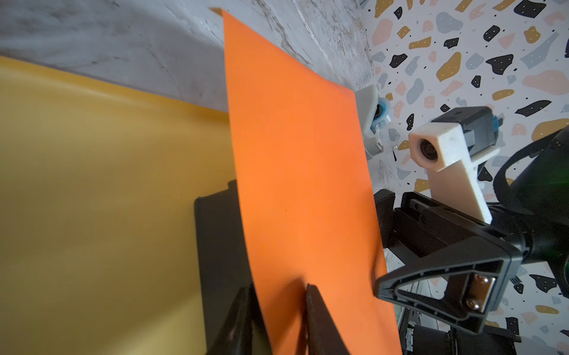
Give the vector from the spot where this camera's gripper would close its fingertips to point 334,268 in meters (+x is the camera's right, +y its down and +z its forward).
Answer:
(0.029, -0.008, 0.011)

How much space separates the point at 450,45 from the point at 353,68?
30.1 cm

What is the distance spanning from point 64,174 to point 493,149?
0.27 m

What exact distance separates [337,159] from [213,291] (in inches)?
4.35

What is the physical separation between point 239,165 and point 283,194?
0.02 m

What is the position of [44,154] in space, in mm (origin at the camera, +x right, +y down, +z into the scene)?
(-107, -13, 89)

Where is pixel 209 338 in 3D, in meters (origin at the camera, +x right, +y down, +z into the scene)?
(-0.044, 0.090, 0.124)

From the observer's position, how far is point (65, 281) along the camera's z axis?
88mm

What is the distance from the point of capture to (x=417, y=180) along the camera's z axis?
23.54 inches

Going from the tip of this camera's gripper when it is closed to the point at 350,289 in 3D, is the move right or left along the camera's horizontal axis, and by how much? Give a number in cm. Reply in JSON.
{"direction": "right", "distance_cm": 4.0}

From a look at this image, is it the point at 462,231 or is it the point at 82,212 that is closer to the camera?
the point at 82,212

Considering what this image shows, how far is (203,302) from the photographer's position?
0.13m

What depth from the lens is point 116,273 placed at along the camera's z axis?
0.331 feet

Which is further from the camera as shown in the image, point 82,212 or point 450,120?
point 450,120

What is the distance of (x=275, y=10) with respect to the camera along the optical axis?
241mm

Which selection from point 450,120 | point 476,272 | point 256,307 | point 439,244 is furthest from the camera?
point 439,244

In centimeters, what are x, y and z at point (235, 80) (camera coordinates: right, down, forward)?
(-1.8, -3.9, 7.9)

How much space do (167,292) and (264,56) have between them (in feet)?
0.43

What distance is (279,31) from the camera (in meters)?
0.24

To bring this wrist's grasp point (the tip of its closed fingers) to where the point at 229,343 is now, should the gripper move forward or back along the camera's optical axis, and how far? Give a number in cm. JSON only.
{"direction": "back", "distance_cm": 3.4}

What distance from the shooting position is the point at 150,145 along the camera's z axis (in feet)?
0.40

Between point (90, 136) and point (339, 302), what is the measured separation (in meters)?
0.15

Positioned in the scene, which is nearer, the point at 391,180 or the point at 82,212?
the point at 82,212

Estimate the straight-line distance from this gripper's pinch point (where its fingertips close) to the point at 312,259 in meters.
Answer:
0.02

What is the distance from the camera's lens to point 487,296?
13.0cm

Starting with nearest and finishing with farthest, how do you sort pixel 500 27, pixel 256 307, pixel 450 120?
pixel 256 307, pixel 450 120, pixel 500 27

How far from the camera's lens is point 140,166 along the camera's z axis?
11.5 cm
